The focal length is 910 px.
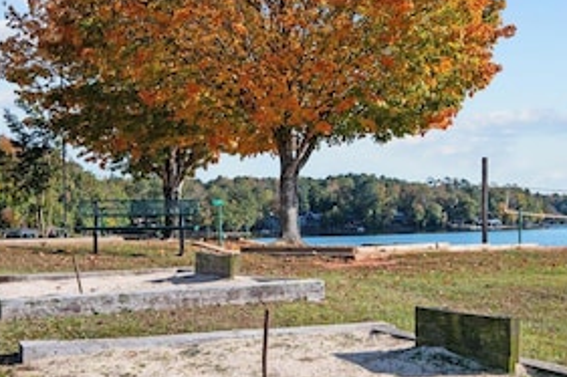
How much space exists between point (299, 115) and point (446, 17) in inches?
161

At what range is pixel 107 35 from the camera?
21.9 meters

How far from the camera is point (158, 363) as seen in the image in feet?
28.3

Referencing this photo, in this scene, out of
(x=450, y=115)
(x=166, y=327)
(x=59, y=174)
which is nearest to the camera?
(x=166, y=327)

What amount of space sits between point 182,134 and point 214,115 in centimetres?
250

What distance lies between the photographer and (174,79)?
2161 cm

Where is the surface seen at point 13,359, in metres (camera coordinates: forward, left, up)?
(9.00, 2.68, -1.69)

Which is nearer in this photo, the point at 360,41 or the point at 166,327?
the point at 166,327

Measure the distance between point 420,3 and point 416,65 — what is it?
1.41 meters

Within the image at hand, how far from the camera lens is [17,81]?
2745 cm

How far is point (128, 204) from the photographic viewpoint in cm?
2587

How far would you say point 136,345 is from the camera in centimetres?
938

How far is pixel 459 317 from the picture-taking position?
27.8 ft

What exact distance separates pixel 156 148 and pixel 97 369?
739 inches

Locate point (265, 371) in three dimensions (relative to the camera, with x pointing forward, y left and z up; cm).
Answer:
(737, 15, -148)

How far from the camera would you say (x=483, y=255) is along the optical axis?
73.8 ft

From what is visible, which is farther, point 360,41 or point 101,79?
point 101,79

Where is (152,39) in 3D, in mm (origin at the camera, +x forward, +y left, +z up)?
(21486, 3117, 3552)

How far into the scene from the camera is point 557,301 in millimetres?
13625

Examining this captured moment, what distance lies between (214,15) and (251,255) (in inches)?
218

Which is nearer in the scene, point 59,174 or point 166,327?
point 166,327

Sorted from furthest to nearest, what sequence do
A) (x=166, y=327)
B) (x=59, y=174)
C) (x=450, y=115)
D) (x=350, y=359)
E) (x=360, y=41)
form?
(x=59, y=174)
(x=450, y=115)
(x=360, y=41)
(x=166, y=327)
(x=350, y=359)

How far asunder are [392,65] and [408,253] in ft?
16.3
